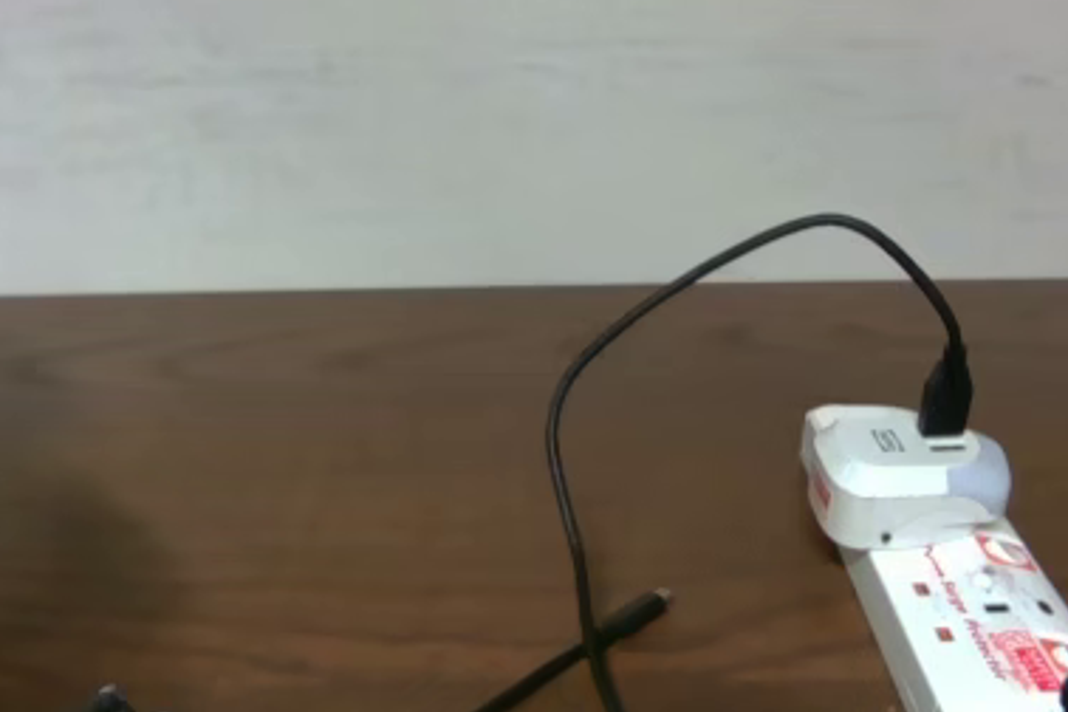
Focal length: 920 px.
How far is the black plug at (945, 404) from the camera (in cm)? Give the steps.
Physical size ≈ 3.2 cm
Edge pixels: (945, 351), (945, 436)
Apparent size = 436 − 351 = 85 px
Distance = focal length × physical size ÷ apparent size = 920 × 3.2 ÷ 85 = 34.6 cm
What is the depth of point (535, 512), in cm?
40.2
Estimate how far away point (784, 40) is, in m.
0.533
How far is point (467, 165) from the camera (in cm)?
57.2
